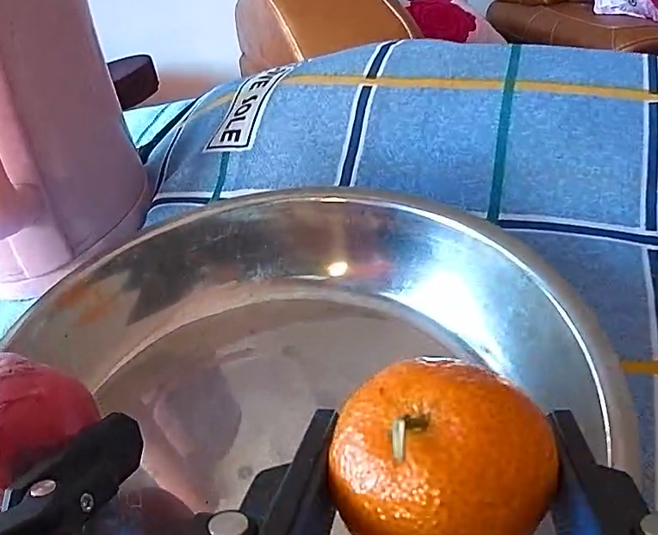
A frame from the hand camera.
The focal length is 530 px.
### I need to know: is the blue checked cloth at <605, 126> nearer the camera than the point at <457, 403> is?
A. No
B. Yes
A

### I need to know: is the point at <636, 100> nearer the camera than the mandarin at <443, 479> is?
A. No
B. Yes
A

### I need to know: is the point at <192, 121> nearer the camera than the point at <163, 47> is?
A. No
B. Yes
B

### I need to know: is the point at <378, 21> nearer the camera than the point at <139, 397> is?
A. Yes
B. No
B

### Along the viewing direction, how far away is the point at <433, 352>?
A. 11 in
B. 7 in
B

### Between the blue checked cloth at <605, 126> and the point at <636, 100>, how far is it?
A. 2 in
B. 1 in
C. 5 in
B

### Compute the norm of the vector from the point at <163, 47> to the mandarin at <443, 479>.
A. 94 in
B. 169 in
A

